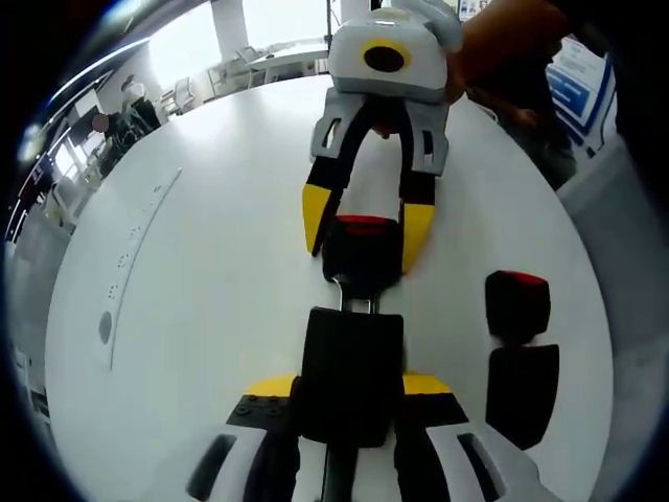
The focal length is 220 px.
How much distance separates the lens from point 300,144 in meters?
0.234

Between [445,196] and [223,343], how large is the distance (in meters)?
0.223

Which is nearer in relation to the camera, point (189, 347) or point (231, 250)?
point (189, 347)

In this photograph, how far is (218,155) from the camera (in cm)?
24.4

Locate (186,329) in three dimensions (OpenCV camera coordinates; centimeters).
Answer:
(-12.2, 4.7, 13.4)

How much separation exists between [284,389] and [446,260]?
138 millimetres

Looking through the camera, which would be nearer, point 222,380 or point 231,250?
point 222,380

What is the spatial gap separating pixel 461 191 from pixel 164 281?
0.298 metres

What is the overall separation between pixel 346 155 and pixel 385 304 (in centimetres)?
10.7

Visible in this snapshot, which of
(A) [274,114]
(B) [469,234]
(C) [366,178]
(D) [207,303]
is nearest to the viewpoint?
(D) [207,303]

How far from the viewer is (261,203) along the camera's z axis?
18.8cm

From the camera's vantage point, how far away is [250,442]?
47 millimetres

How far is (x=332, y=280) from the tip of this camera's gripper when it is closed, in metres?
0.057

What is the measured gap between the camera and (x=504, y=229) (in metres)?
0.168

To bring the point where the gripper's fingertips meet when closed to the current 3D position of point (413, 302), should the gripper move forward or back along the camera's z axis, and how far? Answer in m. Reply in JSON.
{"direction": "forward", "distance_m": 0.025}

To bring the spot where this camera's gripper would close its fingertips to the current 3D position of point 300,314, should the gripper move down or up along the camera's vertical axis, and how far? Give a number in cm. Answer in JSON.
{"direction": "up", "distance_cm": 2.9}

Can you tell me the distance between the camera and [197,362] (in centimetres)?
12.3

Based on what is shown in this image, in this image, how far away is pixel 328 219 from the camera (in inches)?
5.96

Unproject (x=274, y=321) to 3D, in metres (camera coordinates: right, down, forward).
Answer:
(-0.046, 0.035, 0.138)

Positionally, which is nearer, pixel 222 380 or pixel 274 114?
pixel 222 380

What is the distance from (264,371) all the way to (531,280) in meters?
0.187

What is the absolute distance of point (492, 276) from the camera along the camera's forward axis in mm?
134

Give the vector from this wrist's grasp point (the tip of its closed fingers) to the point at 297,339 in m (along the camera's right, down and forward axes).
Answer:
(-0.033, -0.014, 0.017)

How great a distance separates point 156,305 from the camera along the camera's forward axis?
0.470 feet

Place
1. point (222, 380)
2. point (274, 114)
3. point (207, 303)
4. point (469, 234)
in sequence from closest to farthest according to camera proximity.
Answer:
point (222, 380) → point (207, 303) → point (469, 234) → point (274, 114)

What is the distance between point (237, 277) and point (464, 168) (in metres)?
0.255

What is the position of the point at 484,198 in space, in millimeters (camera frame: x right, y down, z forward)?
(143, -72, 186)
